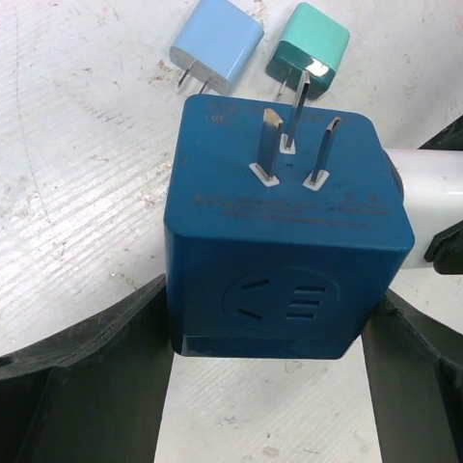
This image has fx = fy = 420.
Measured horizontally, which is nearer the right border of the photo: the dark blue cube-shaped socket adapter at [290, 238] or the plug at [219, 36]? the dark blue cube-shaped socket adapter
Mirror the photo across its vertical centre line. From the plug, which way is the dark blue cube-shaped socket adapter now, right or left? left
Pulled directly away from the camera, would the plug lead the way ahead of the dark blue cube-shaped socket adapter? yes
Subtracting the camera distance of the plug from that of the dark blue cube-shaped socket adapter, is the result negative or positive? negative
